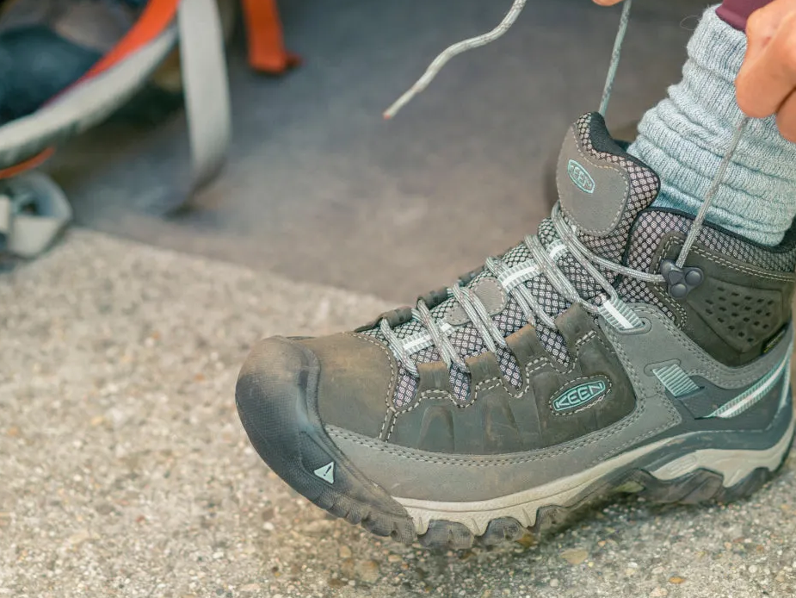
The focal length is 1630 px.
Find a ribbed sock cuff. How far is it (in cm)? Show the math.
Position in the image: (706, 138)
Opposite edges: (692, 37), (774, 242)
Span in pixels = sqrt((774 - 692)**2 + (242 - 37)**2) = 221 px
Physical span ~ 10.3 cm
Depth = focal length * physical span / span in pixels = 1630 * 10.3 / 221 = 76.0 cm
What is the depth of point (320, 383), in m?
0.753
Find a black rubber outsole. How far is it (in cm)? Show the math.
Position in the image: (367, 504)
Opposite edges: (244, 426), (762, 485)
Span in pixels = sqrt((762 - 244)**2 + (485 - 426)**2) = 521 px
Physical span ~ 23.8 cm
Depth = focal length * physical span / span in pixels = 1630 * 23.8 / 521 = 74.5 cm
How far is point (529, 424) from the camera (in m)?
0.771
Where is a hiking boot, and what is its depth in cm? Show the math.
Position in the image: (543, 376)
Opposite edges: (264, 457), (791, 297)
Span in pixels = sqrt((791 - 264)**2 + (457 - 297)**2) = 551 px
Physical span ~ 26.1 cm
Depth = focal length * physical span / span in pixels = 1630 * 26.1 / 551 = 77.2 cm
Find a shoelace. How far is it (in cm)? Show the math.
Position in the image: (533, 242)
Opposite edges: (469, 370), (627, 1)
Span in pixels = sqrt((627 - 469)**2 + (370 - 1)**2) = 401 px
Physical span ~ 19.3 cm
Depth = focal length * physical span / span in pixels = 1630 * 19.3 / 401 = 78.5 cm
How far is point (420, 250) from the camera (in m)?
1.062
